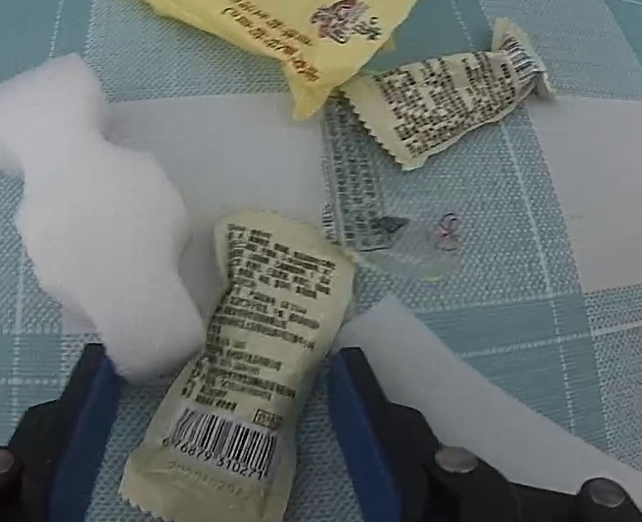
(1) Okay, the spot at 366,284 versus the spot at 35,498: which one's closer to the camera?
Solution: The spot at 35,498.
(2) Determine whether the spot at 196,35 or the spot at 372,490 is closer to the camera.
Solution: The spot at 372,490.
(3) Along the optical axis, what's the offset from the spot at 264,298 to the spot at 324,155? Roughly is fine.
Solution: About 26 mm.
(4) I want to know how far the spot at 396,82 is from the camera. Roughly is fine.
Solution: About 154 mm.
